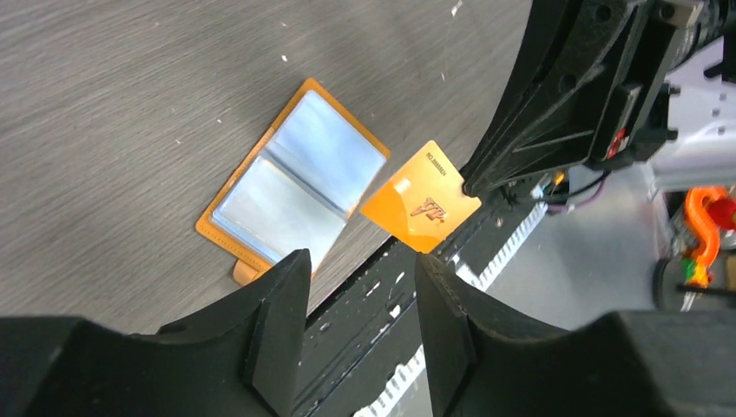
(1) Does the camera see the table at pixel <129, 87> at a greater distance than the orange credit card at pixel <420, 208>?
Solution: yes
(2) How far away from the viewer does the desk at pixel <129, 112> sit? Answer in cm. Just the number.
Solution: 25.9
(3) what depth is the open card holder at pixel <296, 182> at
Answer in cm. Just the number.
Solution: 31.2
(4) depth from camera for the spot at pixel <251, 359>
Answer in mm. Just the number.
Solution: 72
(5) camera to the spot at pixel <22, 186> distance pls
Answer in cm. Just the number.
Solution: 22.7
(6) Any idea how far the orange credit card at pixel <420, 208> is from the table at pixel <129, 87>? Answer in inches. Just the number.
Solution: 8.6
